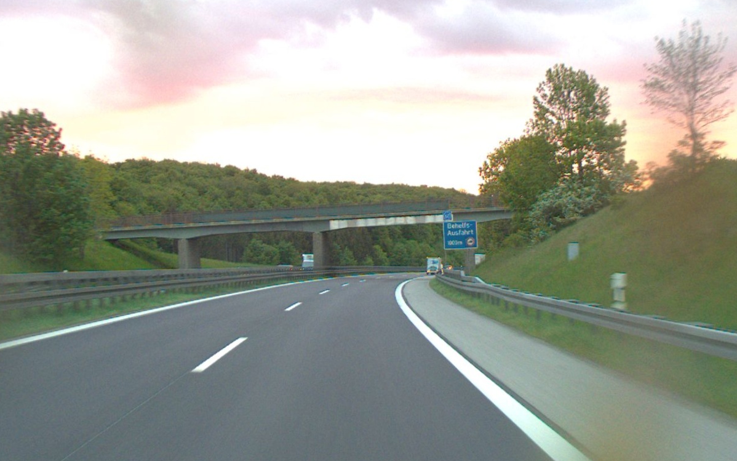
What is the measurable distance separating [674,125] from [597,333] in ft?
115

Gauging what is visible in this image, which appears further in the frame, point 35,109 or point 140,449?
point 35,109

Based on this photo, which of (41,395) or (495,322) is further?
(495,322)

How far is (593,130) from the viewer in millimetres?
69897

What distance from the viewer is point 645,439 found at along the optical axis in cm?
877

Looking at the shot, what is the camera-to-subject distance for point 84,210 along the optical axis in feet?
252

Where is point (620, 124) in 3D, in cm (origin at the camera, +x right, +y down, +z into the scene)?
(1772, -713, 7026)

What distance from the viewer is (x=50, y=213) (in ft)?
244

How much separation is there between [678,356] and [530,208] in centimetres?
6487

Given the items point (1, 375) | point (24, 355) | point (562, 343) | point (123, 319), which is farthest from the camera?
point (123, 319)

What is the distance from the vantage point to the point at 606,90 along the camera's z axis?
2903 inches

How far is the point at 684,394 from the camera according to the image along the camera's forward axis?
457 inches

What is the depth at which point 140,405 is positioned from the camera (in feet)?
34.4

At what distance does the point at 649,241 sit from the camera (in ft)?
116

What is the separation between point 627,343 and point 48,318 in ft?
43.9

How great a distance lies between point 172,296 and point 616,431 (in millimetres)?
29257

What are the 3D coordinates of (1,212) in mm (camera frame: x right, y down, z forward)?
(-27189, -1244, 73307)

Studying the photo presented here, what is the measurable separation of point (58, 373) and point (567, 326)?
10957 mm

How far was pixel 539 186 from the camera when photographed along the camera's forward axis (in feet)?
255

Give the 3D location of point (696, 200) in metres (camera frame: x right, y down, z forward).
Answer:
(13.01, -1.14, 39.64)

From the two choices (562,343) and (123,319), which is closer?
(562,343)

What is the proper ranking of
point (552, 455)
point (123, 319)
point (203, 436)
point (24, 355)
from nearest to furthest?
point (552, 455), point (203, 436), point (24, 355), point (123, 319)

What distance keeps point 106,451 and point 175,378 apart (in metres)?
5.02
